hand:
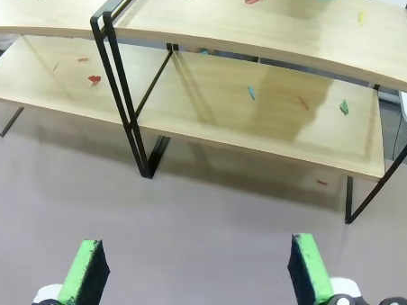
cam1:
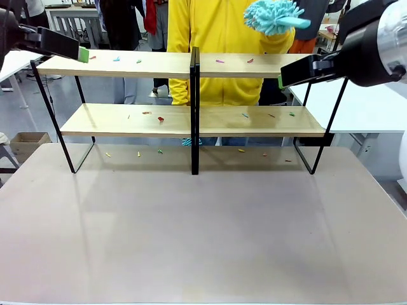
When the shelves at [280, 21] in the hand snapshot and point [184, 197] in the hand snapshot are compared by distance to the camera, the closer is the shelves at [280, 21] in the hand snapshot.
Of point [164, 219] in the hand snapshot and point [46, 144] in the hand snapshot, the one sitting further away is point [46, 144] in the hand snapshot.
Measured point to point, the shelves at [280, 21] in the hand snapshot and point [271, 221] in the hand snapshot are 357 millimetres apart.
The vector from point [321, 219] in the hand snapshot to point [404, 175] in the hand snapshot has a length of 236 millimetres.
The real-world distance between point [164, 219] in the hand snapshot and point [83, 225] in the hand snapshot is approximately 156 millimetres.
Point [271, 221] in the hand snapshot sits 576 millimetres from the camera.
